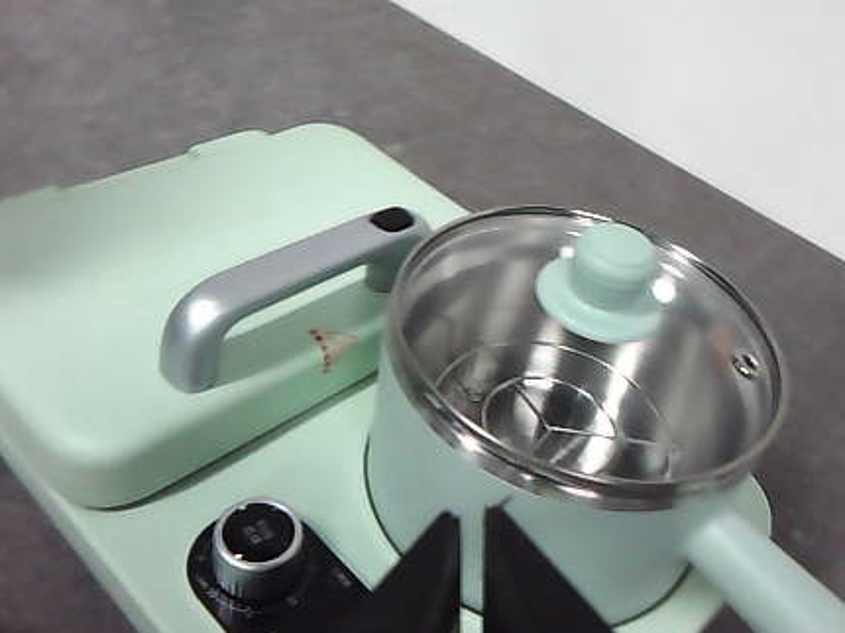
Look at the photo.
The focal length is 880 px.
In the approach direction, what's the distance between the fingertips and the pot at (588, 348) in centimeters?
21.4 cm
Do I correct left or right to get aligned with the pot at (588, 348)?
right
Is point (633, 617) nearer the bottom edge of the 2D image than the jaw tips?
yes
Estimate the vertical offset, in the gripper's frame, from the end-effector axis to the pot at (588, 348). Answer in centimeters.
down by 6.1 cm
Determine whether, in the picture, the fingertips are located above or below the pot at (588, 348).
below
